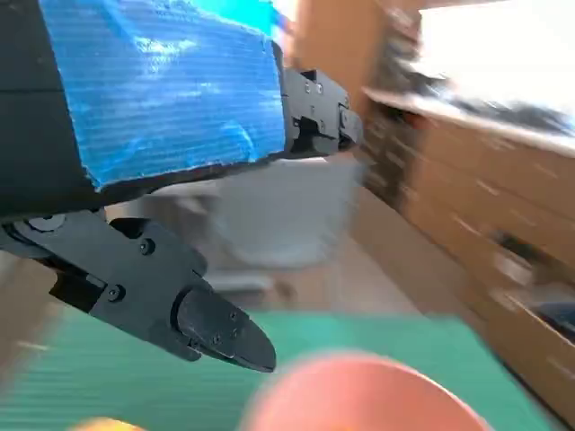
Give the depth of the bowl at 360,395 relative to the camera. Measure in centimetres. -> 33.3
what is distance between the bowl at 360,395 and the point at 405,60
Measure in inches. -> 137.6
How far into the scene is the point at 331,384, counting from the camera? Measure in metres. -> 0.318
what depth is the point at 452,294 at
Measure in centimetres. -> 193.5
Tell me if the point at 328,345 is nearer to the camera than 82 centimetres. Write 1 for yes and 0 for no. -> 1
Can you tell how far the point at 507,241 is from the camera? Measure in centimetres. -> 192.3
